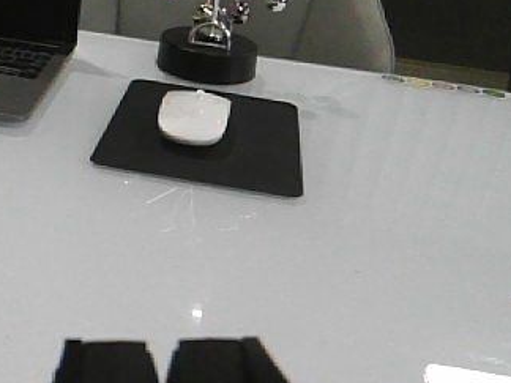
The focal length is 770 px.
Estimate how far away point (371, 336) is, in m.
0.438
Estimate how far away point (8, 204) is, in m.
0.521
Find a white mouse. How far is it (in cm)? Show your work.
Pixel: (191, 115)
Edges: (159, 108), (225, 125)
Apparent size = sqrt((225 - 159)^2 + (125 - 108)^2) = 68 px
Physical size ≈ 5.6 cm
Depth = focal length * physical size / apparent size = 770 * 5.6 / 68 = 63.4 cm
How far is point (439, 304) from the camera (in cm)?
47.5
